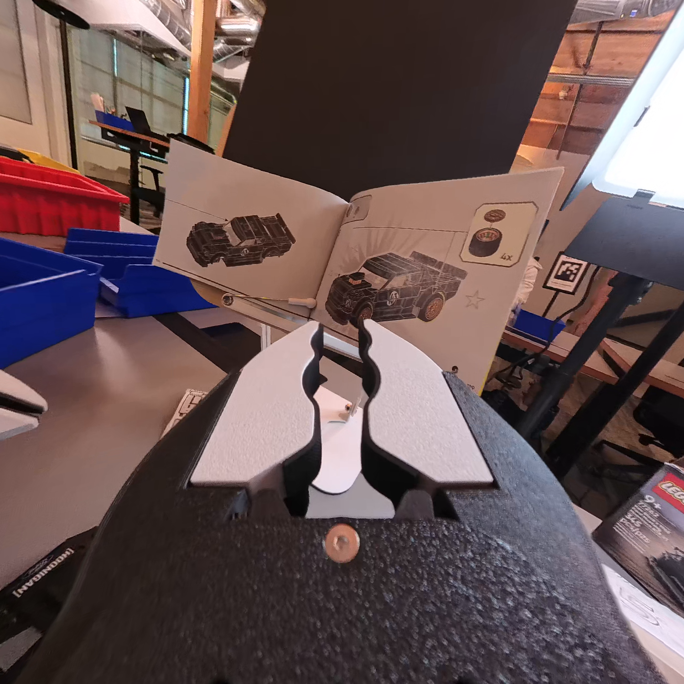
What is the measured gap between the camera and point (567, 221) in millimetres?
3424

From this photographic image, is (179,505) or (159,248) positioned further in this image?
(159,248)

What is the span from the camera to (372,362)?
0.099m

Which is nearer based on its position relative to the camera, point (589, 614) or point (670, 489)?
point (589, 614)

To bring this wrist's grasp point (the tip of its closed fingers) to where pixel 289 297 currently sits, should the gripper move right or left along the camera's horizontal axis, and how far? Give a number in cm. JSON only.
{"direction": "left", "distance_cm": 5.3}

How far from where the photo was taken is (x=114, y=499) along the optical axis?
9.82 inches

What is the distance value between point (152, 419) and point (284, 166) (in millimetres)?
318

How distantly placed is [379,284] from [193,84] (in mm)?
4879

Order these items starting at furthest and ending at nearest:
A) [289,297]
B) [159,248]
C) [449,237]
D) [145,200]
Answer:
[145,200] > [159,248] > [289,297] > [449,237]

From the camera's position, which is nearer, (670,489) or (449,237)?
(449,237)

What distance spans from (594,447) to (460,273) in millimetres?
2655

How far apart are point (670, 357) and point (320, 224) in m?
4.578

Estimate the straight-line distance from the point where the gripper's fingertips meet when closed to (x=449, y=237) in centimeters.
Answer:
9.8

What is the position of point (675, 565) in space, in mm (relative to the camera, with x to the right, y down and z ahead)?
(345, 231, 297)

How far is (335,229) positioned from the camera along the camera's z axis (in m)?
0.282

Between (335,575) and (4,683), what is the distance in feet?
0.765

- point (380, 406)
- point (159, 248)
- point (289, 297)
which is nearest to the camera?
point (380, 406)

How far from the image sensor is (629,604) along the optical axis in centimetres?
25.2

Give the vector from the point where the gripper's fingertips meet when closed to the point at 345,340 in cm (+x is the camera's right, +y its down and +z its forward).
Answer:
(0.3, 0.7, 8.4)

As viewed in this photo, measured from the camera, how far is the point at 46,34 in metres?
4.434

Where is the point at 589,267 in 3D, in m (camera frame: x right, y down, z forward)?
(1.914, -0.575, 2.223)

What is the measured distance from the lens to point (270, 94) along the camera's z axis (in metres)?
0.297

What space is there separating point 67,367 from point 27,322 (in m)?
0.065

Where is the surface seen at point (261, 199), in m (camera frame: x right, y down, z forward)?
(-0.080, -0.142, 0.285)

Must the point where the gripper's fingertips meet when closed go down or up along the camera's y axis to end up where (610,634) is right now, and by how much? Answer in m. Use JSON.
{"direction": "down", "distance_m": 0.052}

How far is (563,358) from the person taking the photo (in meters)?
1.265

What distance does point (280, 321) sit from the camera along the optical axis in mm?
295
